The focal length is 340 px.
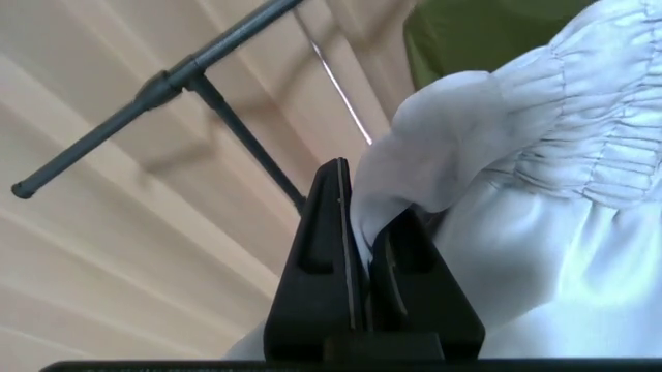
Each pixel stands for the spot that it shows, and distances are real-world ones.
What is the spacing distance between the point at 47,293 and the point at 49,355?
0.277 m

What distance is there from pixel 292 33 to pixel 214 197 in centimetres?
39.5

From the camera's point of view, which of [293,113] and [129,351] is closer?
[293,113]

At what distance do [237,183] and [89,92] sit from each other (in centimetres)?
33.1

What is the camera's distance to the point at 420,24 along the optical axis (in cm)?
59.6

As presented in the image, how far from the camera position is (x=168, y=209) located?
77.8cm

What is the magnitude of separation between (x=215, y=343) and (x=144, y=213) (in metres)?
0.608

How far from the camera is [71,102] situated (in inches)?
22.44

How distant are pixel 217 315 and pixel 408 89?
85.7 centimetres

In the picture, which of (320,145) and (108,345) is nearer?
(320,145)

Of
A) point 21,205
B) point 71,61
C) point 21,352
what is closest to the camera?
point 71,61

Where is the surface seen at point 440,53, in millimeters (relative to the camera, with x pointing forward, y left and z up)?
(616, -206, 243)

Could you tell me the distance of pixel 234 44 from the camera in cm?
42.5

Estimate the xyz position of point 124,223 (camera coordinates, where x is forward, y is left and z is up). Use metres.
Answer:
(0.790, 0.466, -0.085)

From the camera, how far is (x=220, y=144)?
740 mm

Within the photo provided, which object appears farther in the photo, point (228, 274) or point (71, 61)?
point (228, 274)

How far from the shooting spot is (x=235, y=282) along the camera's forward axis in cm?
102.2

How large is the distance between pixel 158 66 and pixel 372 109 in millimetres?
384

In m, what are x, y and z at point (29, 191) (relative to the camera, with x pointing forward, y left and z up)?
(0.480, 0.416, -0.006)

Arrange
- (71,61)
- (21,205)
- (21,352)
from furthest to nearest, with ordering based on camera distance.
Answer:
1. (21,352)
2. (21,205)
3. (71,61)

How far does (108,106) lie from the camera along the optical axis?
1.961 ft

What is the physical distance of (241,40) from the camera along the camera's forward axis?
425mm

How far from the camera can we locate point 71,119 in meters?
0.585
